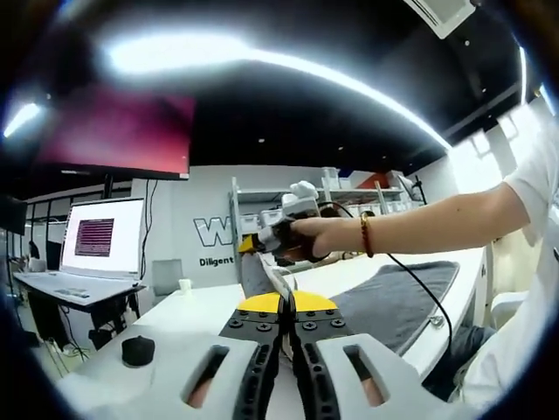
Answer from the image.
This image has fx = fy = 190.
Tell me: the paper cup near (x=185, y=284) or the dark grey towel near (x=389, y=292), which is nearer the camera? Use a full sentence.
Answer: The nearer to the camera, of the paper cup near (x=185, y=284) and the dark grey towel near (x=389, y=292), is the dark grey towel.
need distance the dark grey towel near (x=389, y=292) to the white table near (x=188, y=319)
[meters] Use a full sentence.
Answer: The dark grey towel near (x=389, y=292) and the white table near (x=188, y=319) are 0.559 metres apart.
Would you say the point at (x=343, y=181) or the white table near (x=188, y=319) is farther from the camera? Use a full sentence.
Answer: Seen from the camera, of the point at (x=343, y=181) and the white table near (x=188, y=319) the further one is the point at (x=343, y=181).
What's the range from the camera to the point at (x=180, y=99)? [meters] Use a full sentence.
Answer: In this image, the depth of the point at (x=180, y=99) is roughly 0.519 metres.
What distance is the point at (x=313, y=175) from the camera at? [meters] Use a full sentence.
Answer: Looking through the camera, the point at (x=313, y=175) is about 3.872 metres away.
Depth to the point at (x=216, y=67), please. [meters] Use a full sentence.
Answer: The estimated depth of the point at (x=216, y=67) from the camera is 1.526 metres.
